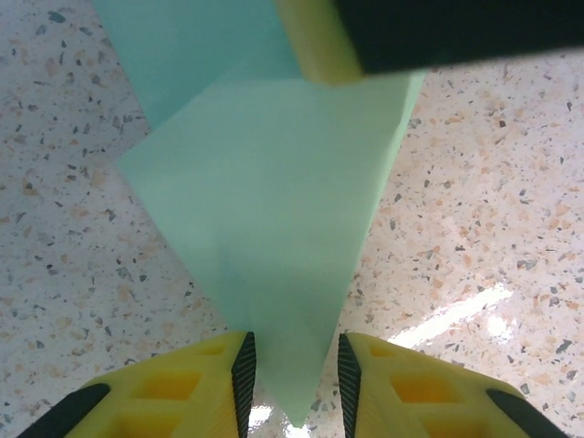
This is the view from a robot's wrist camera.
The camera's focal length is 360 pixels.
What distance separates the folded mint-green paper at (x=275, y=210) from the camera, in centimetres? Approx. 10.8 cm
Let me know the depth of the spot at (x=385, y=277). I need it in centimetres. Approx. 10.9 cm
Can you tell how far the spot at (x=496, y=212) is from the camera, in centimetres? Approx. 11.0 cm
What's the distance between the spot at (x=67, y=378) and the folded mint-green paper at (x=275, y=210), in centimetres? Approx. 8.1 cm
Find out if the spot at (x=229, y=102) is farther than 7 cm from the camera Yes
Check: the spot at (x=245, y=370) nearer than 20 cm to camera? Yes
